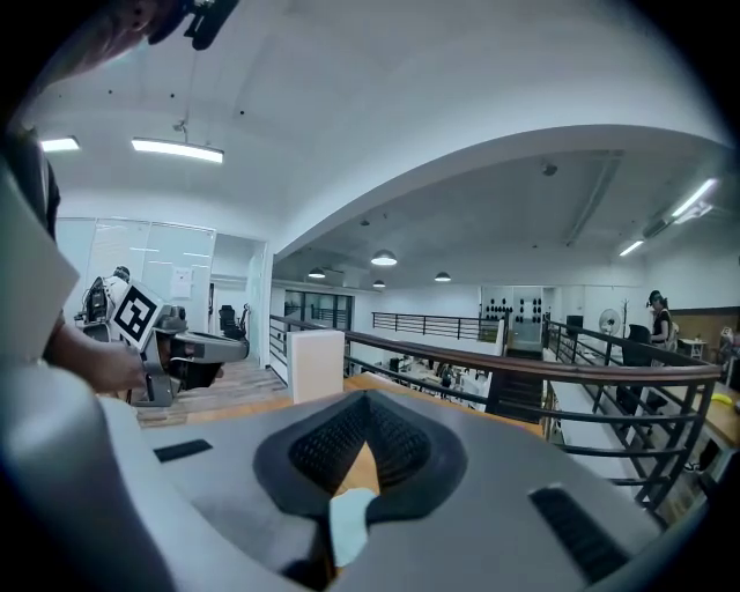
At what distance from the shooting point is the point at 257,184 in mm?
2515

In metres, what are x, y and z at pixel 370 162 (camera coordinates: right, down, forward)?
(0.006, -1.228, 1.297)

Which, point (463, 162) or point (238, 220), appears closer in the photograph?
point (463, 162)

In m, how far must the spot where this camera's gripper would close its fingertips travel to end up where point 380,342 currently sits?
1.119

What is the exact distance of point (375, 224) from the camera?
4.190 meters

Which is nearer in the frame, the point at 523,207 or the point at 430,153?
the point at 430,153

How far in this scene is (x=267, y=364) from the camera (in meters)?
2.859

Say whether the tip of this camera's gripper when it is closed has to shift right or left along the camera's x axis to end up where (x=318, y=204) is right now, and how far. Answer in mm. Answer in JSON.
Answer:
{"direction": "left", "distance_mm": 613}

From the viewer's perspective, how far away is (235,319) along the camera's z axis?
4579mm

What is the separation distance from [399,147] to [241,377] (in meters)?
3.576

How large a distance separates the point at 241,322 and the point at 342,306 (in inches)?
154.82

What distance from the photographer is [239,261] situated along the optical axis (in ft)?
14.248

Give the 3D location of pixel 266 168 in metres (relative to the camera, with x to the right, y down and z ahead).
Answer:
(-1.758, -2.282, 2.291)

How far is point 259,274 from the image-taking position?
2.917m

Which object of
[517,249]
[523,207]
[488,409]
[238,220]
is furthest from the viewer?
[517,249]

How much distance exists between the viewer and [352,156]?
1504 millimetres

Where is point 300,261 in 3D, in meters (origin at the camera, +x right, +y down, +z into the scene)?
(-2.303, -1.328, 5.467)

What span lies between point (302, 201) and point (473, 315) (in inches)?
246.41

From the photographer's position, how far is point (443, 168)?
928 mm

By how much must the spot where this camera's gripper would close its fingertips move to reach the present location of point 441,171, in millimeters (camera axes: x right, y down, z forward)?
(484, -928, 859)

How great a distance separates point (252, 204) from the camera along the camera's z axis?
99.19 inches

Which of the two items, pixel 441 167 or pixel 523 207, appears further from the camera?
pixel 523 207

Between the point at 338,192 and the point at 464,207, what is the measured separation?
2.922 m

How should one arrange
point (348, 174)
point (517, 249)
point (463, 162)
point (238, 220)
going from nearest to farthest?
point (463, 162)
point (348, 174)
point (238, 220)
point (517, 249)

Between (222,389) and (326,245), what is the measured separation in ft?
15.468

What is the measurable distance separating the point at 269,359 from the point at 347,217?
9.566 ft

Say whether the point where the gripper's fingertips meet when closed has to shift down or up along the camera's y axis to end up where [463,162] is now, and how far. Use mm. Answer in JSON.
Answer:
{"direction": "up", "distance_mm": 924}
